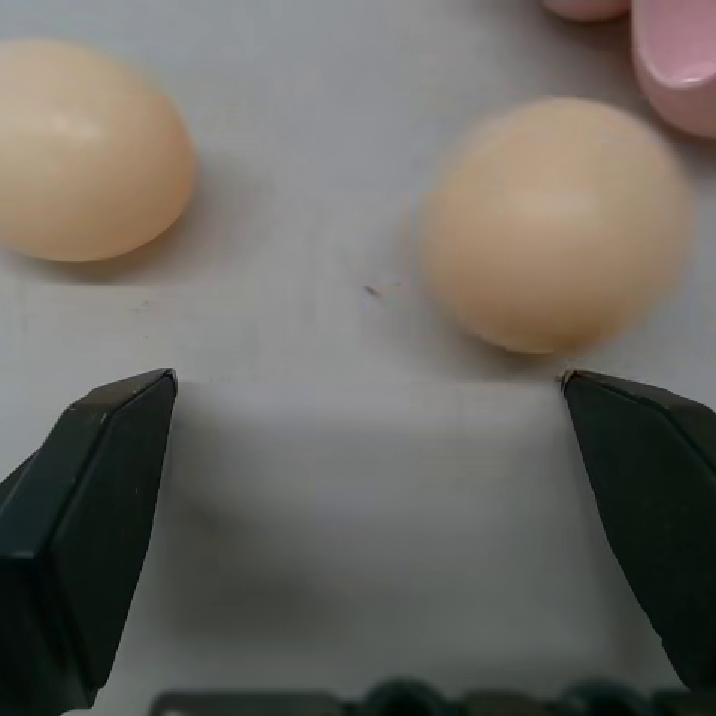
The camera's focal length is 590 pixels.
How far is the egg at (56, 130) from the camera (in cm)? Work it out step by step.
Physical size ≈ 3.5 cm
Endpoints: (56, 41), (56, 258)
Size in the image = 258 - 41 = 217 px
Distance from the camera = focal length × physical size / size in the image = 590 × 3.5 / 217 = 9.5 cm
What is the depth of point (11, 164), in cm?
8.9
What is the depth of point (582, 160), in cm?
8.0
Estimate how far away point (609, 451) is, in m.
0.09
